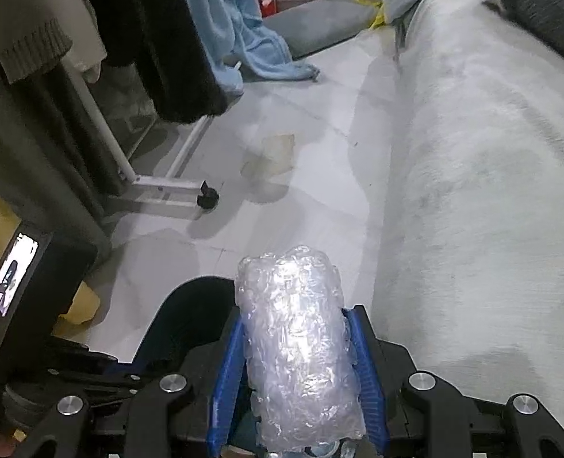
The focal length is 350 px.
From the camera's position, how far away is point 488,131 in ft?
0.74

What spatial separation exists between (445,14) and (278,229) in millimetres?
521

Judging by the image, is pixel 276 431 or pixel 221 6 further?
pixel 221 6

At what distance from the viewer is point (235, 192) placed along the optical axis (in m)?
0.82

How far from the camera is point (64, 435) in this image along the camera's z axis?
5.5 centimetres

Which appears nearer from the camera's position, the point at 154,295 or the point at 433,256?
the point at 433,256

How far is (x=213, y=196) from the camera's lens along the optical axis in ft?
2.57

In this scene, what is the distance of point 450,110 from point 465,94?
2.2cm

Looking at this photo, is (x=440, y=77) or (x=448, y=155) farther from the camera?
(x=440, y=77)

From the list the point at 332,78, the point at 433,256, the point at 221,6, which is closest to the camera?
the point at 433,256

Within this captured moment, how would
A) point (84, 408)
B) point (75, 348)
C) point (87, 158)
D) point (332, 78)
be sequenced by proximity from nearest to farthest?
point (84, 408), point (75, 348), point (87, 158), point (332, 78)

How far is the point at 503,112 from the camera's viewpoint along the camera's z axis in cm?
23.0

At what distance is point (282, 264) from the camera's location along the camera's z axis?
123mm

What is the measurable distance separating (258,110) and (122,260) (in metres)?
0.57

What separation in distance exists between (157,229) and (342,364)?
2.480 ft

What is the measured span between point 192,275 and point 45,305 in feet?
1.89

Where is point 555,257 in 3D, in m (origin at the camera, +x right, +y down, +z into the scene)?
(0.148, 0.016, 0.150)

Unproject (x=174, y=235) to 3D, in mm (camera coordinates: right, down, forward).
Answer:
(-244, 15, 776)

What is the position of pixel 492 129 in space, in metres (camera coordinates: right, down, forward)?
(0.159, -0.075, 0.225)

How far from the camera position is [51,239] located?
142mm

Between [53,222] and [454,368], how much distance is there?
71.2 cm

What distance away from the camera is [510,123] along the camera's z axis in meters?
0.22

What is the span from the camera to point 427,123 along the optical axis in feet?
1.00
